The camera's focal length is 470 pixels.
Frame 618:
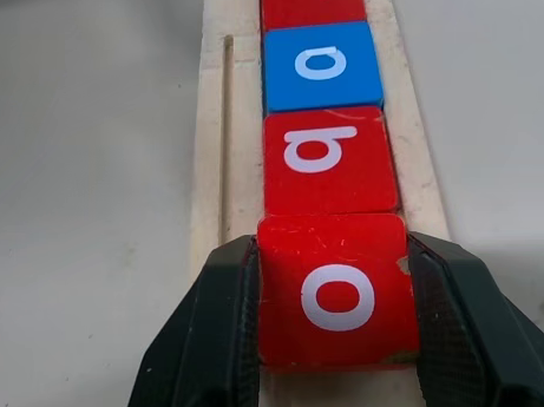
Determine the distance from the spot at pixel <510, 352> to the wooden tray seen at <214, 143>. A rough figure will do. around 9 cm
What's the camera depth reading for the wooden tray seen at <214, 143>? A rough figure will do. around 13 cm
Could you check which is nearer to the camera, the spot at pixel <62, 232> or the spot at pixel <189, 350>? the spot at pixel <189, 350>
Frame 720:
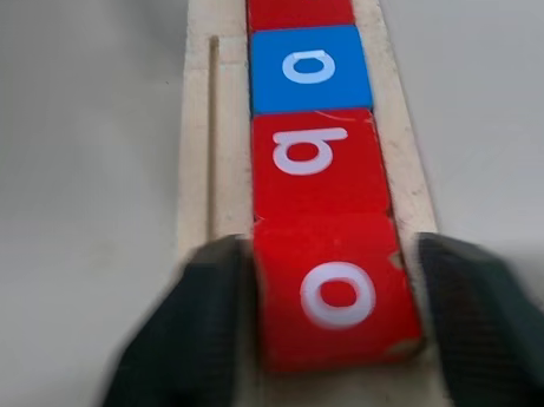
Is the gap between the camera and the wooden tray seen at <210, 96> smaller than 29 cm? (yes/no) yes
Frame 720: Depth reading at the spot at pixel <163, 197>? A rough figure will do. around 12 cm
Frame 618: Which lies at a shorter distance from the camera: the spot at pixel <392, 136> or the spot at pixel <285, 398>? the spot at pixel <285, 398>
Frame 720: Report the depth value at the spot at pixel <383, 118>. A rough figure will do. around 13 cm
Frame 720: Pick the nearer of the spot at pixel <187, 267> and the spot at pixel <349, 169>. the spot at pixel <187, 267>
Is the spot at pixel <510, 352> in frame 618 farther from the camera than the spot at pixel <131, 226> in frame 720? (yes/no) no
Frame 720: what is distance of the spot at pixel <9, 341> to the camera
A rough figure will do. around 11 cm
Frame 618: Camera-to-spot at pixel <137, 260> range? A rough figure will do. around 12 cm
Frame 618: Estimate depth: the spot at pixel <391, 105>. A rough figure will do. around 13 cm
